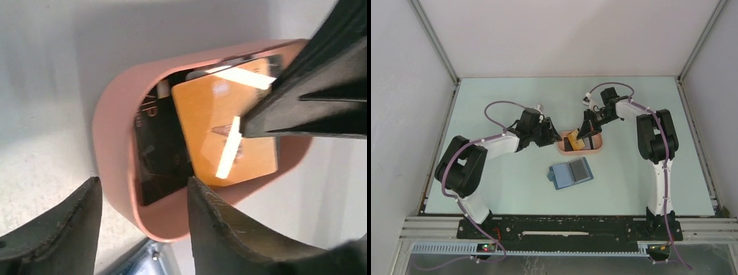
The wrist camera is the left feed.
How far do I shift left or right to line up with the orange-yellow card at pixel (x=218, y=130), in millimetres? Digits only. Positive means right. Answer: 45
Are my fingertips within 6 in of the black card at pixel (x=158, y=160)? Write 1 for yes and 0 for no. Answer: 1
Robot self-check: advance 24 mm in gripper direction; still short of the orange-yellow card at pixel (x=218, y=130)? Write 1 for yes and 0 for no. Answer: 1
